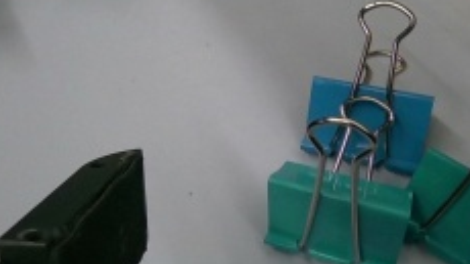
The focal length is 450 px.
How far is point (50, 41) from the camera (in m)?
0.21
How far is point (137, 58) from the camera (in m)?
0.20
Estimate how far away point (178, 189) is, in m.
0.16
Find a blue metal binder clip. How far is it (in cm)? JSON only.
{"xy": [399, 148], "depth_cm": 15.1}
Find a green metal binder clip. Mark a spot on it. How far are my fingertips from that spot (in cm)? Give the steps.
Where the fingertips would meet: at (308, 167), depth ≈ 11.2 cm
Green metal binder clip: at (338, 215), depth ≈ 13.0 cm
Ahead = object depth - fingertip depth = 13.0 - 11.2 = 1.8 cm
Right of the fingertips ≈ 1.0 cm
Down from the fingertips ≈ 1.5 cm
Total distance = √(ahead² + right² + down²) = √(1.8² + 1.0² + 1.5²) = 2.5 cm
